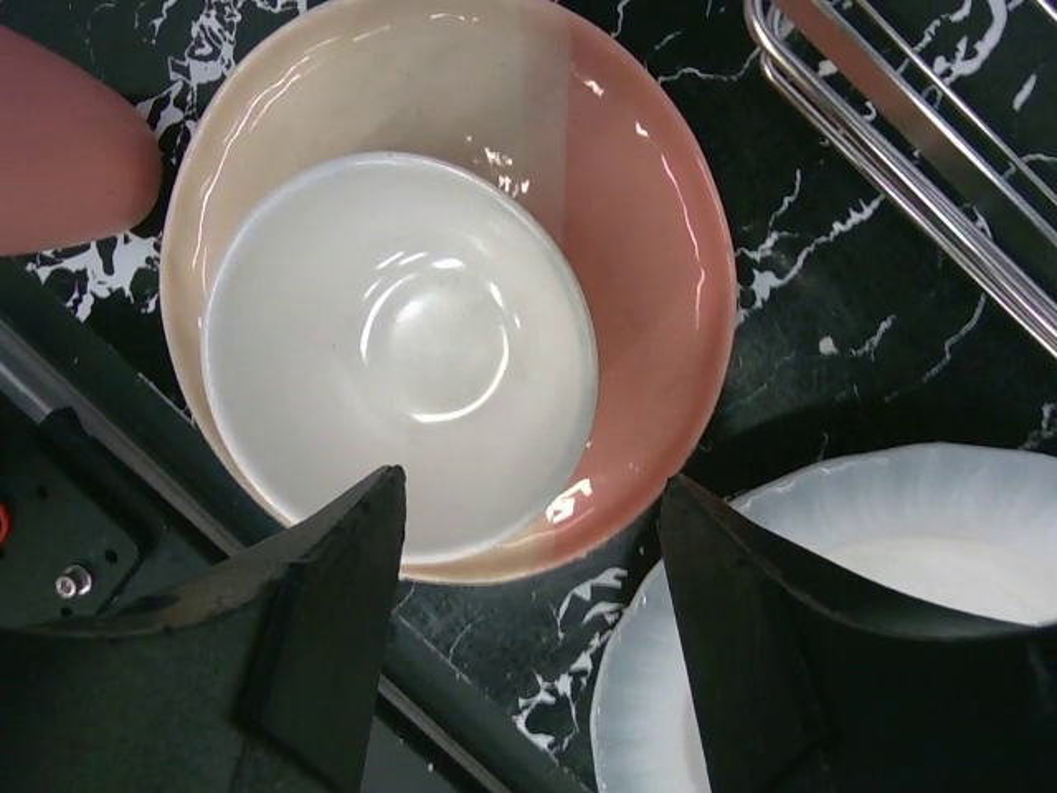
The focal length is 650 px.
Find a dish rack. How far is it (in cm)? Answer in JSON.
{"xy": [948, 156], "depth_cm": 20.5}
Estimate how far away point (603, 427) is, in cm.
23.3
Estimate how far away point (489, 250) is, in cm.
19.7
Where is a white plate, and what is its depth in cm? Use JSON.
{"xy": [948, 524], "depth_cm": 19.5}
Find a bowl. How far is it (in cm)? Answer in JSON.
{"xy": [398, 318], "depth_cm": 22.5}
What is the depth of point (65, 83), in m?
0.204
